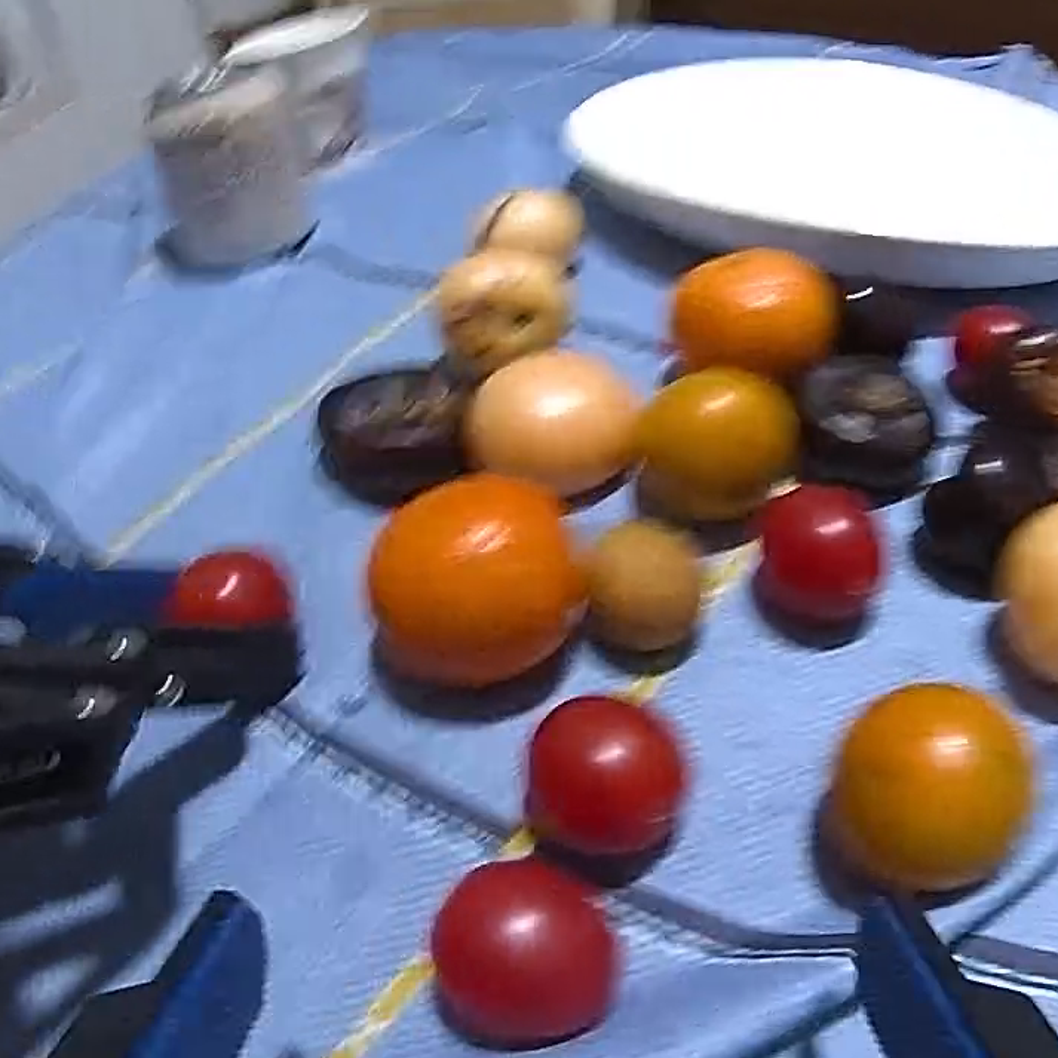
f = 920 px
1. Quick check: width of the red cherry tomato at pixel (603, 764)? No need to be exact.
0.03 meters.
